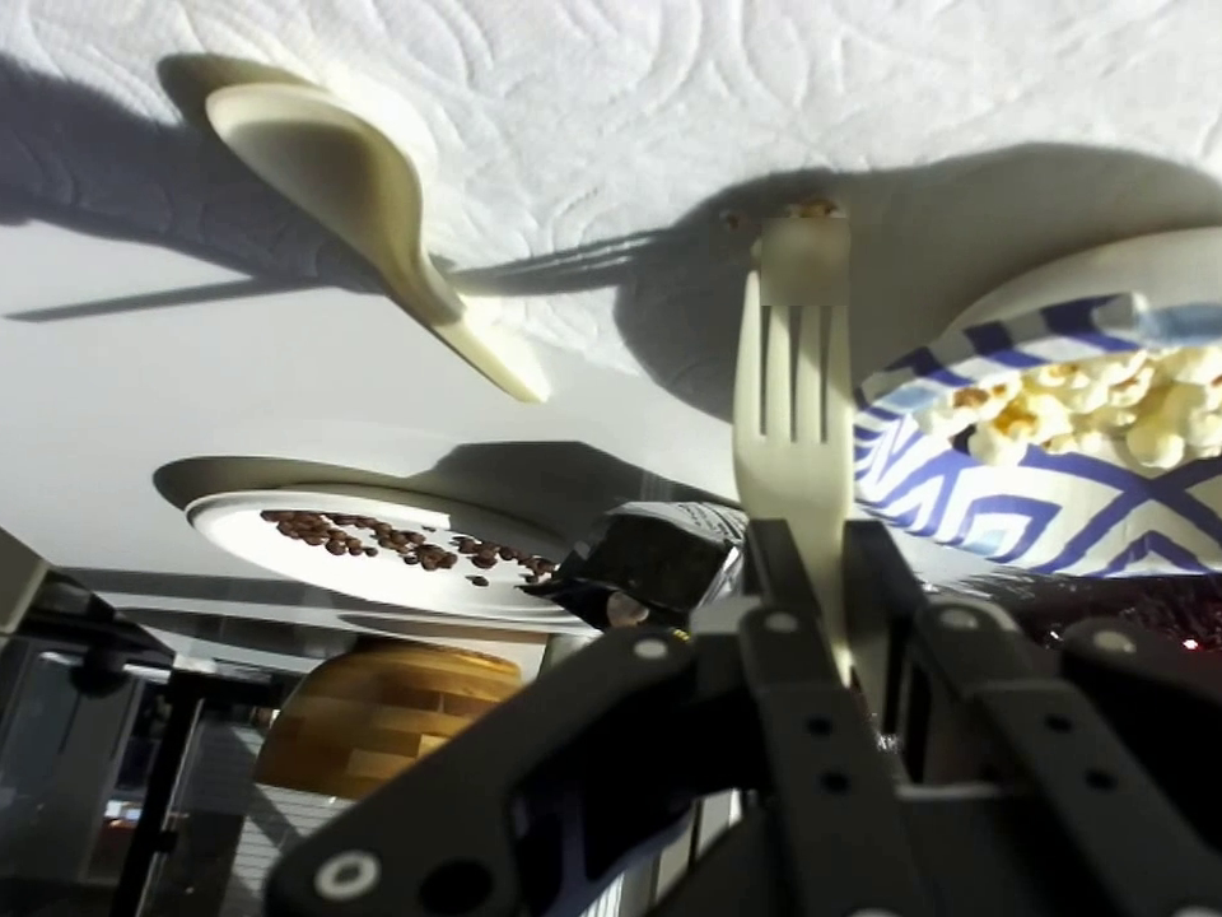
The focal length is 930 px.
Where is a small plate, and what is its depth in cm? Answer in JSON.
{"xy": [373, 577], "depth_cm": 55.6}
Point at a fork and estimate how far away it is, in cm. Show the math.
Location: (792, 383)
Edges: (735, 448), (850, 448)
Size in pixels = 850 - 735 = 115 px
Real size ≈ 2.2 cm
Distance = focal length * real size / size in pixels = 930 * 2.2 / 115 = 17.8 cm
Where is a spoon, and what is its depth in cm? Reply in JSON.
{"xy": [317, 150], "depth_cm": 18.4}
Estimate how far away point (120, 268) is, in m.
0.248
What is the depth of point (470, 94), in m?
0.166
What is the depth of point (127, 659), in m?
2.179
